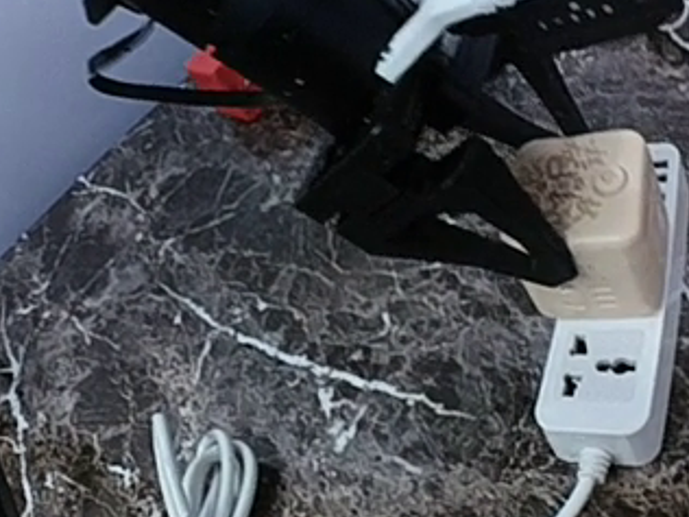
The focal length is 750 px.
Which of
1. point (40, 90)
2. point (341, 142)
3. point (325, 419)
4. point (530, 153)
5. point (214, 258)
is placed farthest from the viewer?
point (40, 90)

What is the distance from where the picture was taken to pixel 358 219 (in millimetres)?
255

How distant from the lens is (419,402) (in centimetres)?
36.5

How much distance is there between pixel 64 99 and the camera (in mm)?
744

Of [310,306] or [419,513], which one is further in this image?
[310,306]

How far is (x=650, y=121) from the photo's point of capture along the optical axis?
0.405 metres

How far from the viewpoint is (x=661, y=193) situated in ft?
0.936

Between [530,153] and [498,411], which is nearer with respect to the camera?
[530,153]

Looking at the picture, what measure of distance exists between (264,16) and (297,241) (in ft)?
0.897

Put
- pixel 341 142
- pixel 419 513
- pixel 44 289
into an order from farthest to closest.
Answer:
pixel 44 289 > pixel 419 513 > pixel 341 142

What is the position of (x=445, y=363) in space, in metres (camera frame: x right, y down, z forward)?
(0.051, 0.053, 0.373)

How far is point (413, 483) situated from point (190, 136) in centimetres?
42.9

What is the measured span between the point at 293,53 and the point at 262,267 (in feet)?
0.893

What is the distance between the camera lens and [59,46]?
28.39 inches

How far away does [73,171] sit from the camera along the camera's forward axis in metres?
0.779

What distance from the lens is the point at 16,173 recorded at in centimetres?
74.4

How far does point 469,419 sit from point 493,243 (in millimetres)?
113

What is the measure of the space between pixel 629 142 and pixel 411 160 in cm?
9.8

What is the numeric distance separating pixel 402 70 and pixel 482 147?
1.38 inches

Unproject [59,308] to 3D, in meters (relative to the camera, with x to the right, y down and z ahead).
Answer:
(-0.236, 0.043, 0.592)

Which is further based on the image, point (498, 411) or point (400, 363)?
point (400, 363)

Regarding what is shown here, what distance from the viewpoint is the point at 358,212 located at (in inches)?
9.95

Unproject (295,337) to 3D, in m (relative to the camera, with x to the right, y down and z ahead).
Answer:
(-0.029, 0.046, 0.438)
